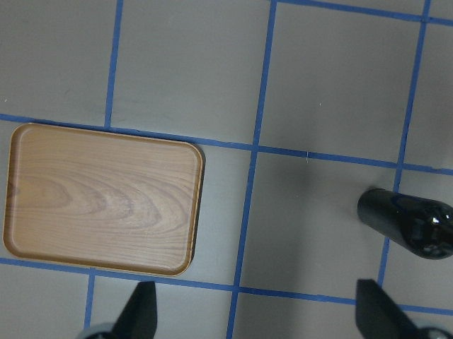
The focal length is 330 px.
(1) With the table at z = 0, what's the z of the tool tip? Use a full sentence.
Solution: The tool tip's height over the table is 15 inches.
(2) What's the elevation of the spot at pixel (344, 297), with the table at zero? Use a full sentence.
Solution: Relative to the table, the height of the spot at pixel (344, 297) is 0 inches.
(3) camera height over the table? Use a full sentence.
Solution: The camera is 21 inches above the table.
